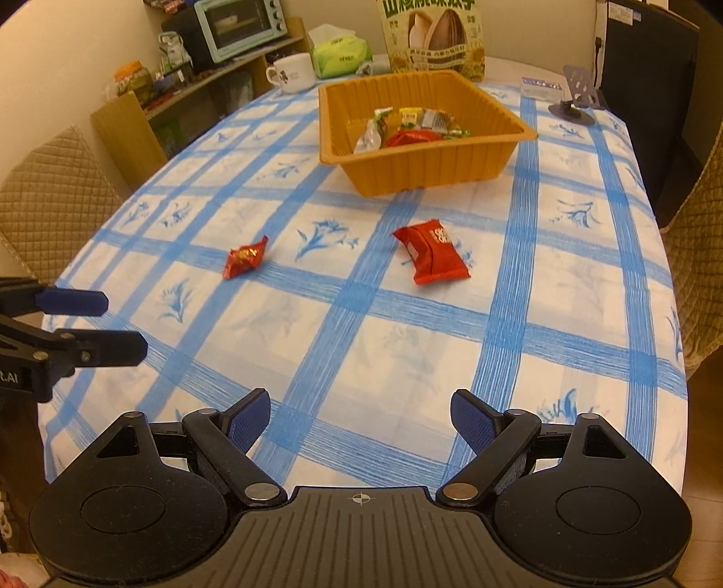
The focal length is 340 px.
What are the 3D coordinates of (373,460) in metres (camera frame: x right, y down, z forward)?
(0.008, 0.090, 0.193)

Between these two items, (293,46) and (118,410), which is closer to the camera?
(118,410)

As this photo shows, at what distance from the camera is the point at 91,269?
0.383 metres

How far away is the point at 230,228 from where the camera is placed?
13.91 inches

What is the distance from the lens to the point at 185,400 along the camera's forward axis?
236 mm

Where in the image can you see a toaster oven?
(239, 25)

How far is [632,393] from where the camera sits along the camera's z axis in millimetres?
179

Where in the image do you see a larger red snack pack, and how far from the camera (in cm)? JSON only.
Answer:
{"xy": [431, 258], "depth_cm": 25.2}

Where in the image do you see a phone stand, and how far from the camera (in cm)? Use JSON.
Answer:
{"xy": [576, 102], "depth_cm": 37.8}

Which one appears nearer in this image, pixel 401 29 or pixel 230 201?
pixel 230 201

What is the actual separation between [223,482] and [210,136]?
704mm

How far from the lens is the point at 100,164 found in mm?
929

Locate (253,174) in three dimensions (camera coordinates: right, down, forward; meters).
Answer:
(-0.148, -0.190, 0.421)

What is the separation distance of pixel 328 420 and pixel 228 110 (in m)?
1.532

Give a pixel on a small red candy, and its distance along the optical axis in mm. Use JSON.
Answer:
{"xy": [244, 261], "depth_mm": 293}

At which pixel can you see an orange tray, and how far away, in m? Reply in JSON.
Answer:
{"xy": [433, 169], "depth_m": 0.311}

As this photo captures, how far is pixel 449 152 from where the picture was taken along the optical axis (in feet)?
0.944

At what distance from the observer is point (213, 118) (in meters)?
1.318

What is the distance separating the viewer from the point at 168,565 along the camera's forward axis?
0.034 metres

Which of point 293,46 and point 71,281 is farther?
point 293,46

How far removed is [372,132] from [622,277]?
32.8cm

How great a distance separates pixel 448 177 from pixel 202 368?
29.8cm
